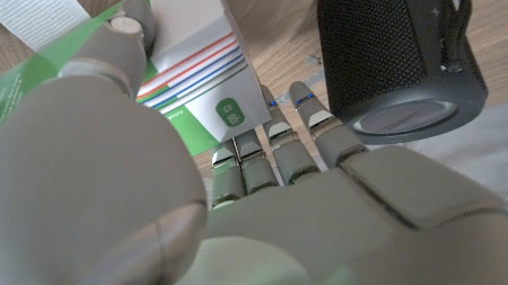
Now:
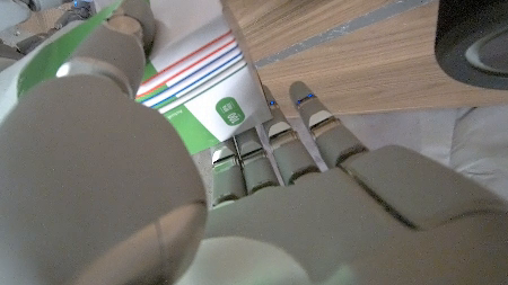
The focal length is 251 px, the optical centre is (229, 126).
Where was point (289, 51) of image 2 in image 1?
hidden
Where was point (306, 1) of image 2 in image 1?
hidden
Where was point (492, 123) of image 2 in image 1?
[429, 140]
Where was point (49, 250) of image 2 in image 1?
on the gripper
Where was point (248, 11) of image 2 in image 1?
hidden
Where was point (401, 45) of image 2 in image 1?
hidden
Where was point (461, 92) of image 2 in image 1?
hidden
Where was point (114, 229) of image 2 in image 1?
on the gripper
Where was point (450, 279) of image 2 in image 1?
on the gripper
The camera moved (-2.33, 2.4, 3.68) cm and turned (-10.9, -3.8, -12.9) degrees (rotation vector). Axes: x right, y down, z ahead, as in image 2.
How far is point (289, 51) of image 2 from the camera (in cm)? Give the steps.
Same point in image 1: hidden, so can't triangulate
Depth by eye ≈ 36.5 cm
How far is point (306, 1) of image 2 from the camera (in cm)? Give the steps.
Same point in image 1: hidden, so can't triangulate
Depth by eye ≈ 26.3 cm
